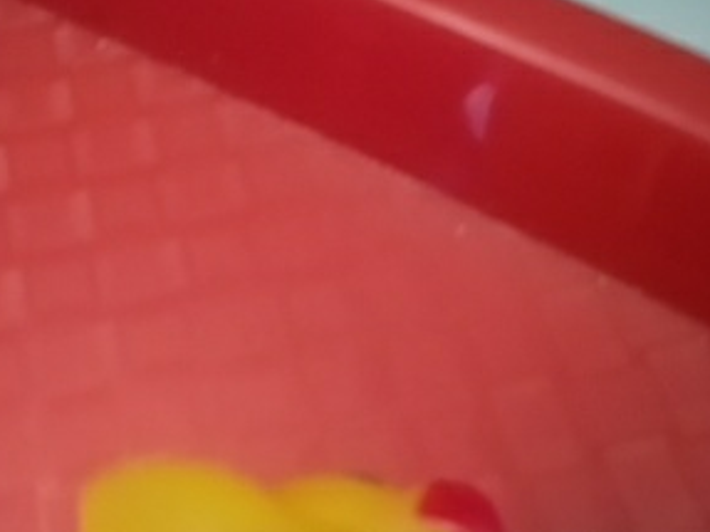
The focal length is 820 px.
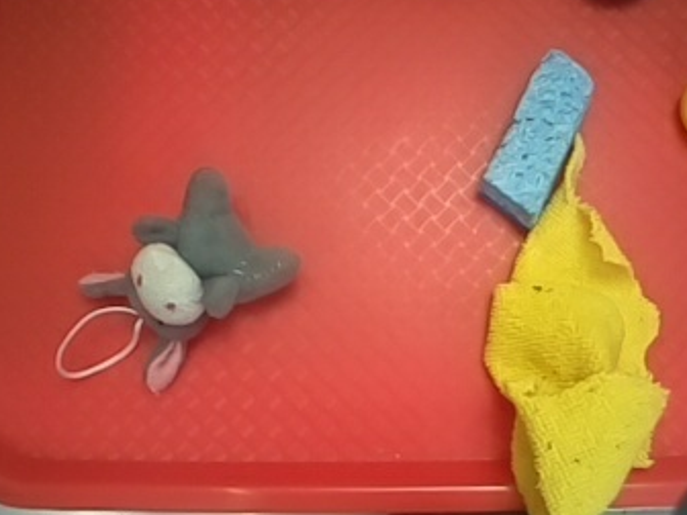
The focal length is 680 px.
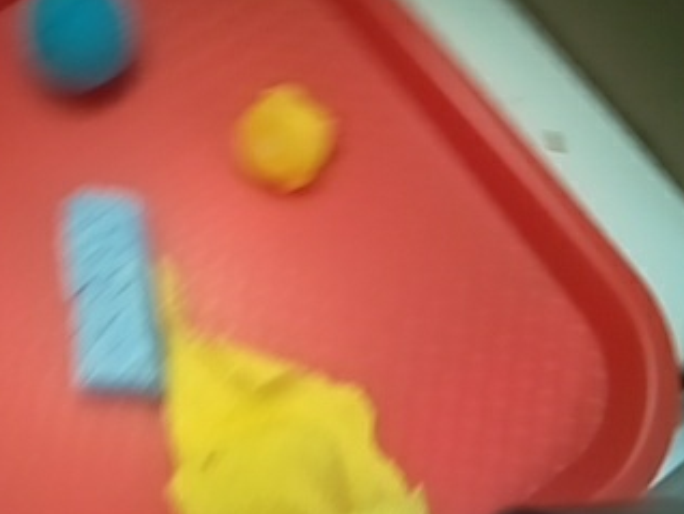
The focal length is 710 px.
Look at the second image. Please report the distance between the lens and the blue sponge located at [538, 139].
Close to 269 mm.
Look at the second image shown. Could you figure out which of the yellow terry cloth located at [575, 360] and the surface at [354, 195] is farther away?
The surface at [354, 195] is the more distant one.
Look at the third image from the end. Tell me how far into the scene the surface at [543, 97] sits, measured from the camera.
Roughly 80 mm.
